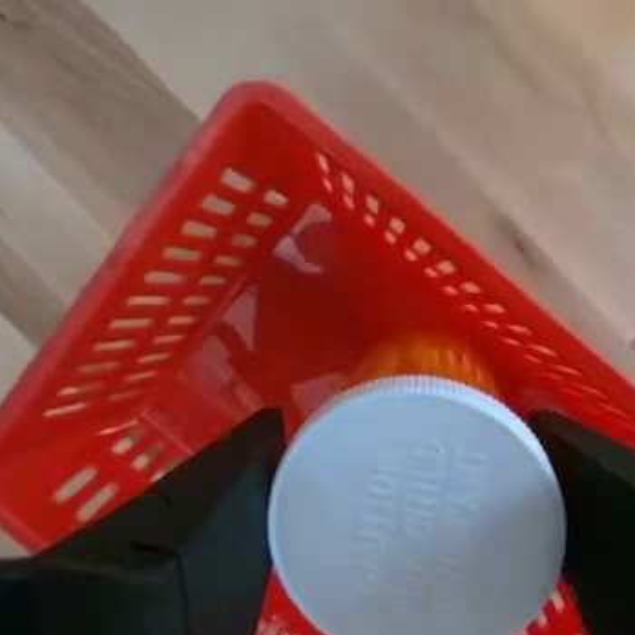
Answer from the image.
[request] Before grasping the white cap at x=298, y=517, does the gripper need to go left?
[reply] yes
